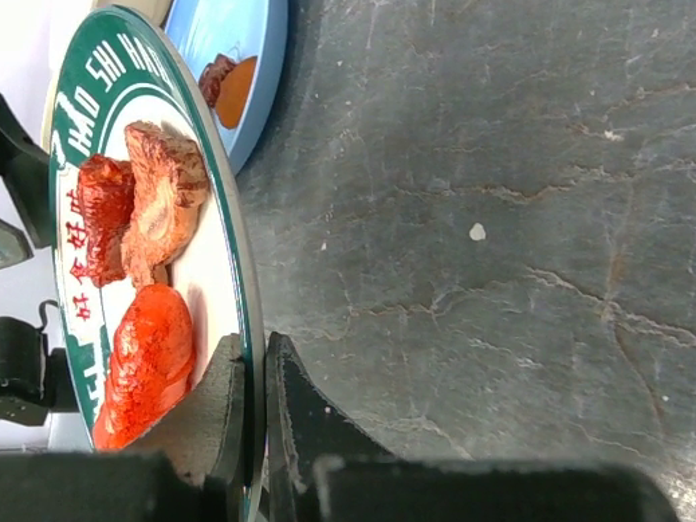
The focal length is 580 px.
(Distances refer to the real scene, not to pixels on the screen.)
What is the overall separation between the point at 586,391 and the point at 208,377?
125mm

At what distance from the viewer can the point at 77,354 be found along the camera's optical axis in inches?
10.34

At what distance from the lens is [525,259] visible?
0.207m

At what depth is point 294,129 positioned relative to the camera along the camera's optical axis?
1.111 ft

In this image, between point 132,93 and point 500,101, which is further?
point 500,101

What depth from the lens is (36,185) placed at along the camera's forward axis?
324 millimetres

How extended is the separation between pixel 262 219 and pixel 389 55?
130mm

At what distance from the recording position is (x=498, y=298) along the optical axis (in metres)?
0.213

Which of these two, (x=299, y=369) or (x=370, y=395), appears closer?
(x=299, y=369)

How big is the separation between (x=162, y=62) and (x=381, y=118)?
141mm

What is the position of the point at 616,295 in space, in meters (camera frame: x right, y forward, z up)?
(0.077, 0.181, -0.010)

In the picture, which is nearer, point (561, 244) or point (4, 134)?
point (561, 244)

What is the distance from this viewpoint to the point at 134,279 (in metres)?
0.203

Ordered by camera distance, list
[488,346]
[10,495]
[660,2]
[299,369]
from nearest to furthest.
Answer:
[10,495] → [299,369] → [660,2] → [488,346]

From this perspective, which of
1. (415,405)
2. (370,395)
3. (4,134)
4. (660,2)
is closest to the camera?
(660,2)

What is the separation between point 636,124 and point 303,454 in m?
0.155

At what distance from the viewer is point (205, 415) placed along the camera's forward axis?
8.8 centimetres

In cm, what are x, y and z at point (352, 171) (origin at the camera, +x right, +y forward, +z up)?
(0.1, 29.0, 4.4)

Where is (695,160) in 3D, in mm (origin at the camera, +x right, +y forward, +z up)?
(92, 169, 27)

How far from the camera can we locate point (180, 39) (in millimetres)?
462

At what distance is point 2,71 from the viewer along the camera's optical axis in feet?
2.274

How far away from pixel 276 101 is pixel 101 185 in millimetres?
178

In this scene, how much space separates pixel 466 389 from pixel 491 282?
4.0 centimetres
